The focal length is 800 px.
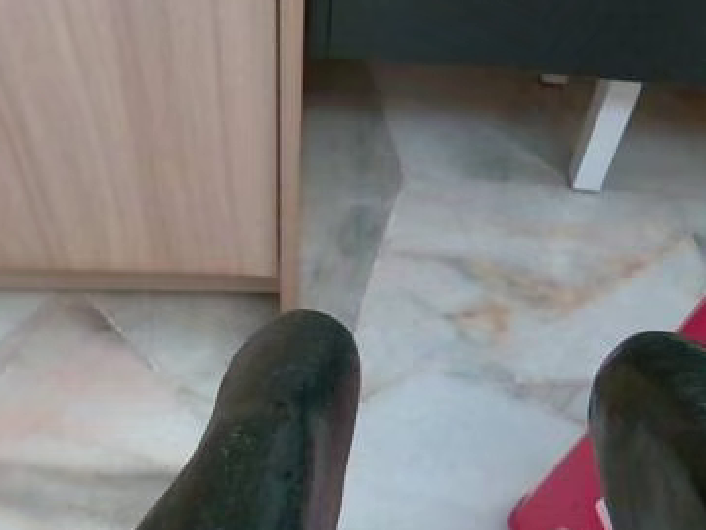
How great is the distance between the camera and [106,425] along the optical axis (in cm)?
72.1

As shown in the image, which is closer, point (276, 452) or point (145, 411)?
point (276, 452)

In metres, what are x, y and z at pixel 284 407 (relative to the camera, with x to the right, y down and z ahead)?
(-0.006, 0.014, 0.076)

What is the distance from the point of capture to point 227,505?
0.204ft

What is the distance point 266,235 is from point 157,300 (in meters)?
0.183

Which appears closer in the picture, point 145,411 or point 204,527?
point 204,527

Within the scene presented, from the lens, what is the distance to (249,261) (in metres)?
0.724

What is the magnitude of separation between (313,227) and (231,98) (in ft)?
1.057

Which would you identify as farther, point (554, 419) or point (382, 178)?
point (382, 178)

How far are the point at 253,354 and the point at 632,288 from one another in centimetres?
86.2

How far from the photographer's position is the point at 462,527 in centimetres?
66.8

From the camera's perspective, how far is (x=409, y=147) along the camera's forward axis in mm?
1029

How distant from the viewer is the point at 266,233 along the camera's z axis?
700mm

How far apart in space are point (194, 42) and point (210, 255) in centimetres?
21.0

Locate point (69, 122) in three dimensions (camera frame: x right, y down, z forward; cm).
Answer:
(-20.6, -10.3, 61.3)

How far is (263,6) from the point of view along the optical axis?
0.549m

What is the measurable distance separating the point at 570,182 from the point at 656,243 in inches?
5.28

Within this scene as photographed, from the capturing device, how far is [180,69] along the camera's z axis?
583 mm

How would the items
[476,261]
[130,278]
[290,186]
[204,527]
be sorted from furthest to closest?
[476,261], [130,278], [290,186], [204,527]

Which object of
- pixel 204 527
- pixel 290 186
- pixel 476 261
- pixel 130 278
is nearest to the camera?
pixel 204 527

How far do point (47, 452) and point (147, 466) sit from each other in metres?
0.086

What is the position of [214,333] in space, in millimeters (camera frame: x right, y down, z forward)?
(-136, 68, 800)

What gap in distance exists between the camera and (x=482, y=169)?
1.011 metres
